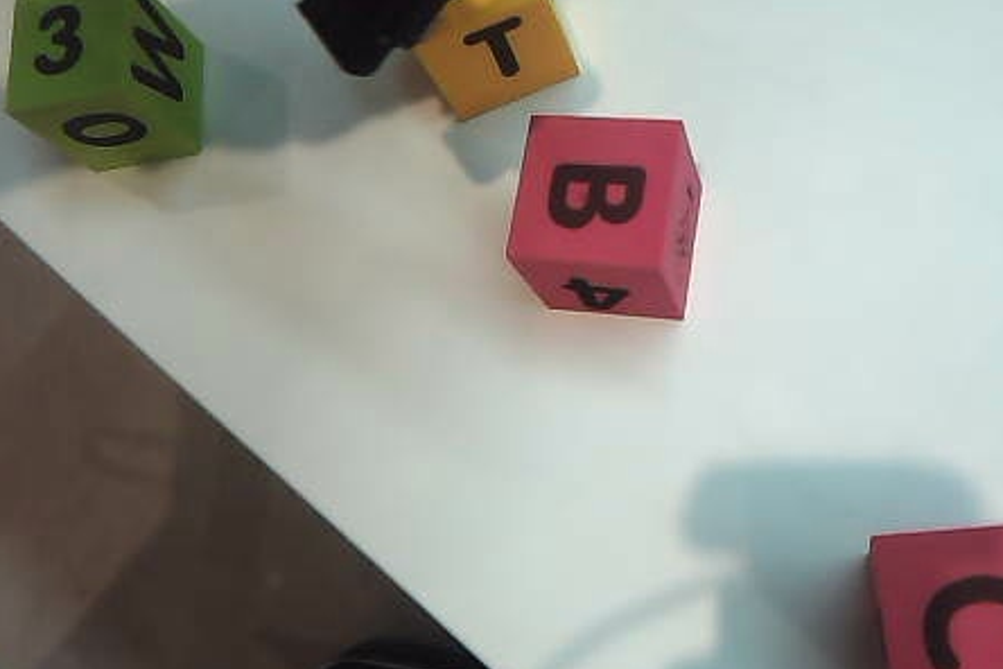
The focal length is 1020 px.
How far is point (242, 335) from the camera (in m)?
0.397
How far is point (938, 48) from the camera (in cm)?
36.5
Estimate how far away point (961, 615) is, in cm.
26.9
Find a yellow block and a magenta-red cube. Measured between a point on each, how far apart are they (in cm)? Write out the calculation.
Yellow block: pixel (493, 46), depth ≈ 36.6 cm
Magenta-red cube: pixel (608, 193), depth ≈ 32.3 cm
Difference in the image plane ≈ 7.3 cm
Depth difference = 36.6 - 32.3 = 4.3 cm
Distance = sqrt(difference in the image plane^2 + depth difference^2) = sqrt(7.3^2 + 4.3^2) = 8.5 cm
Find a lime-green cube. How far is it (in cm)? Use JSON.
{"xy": [107, 68], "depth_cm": 38.0}
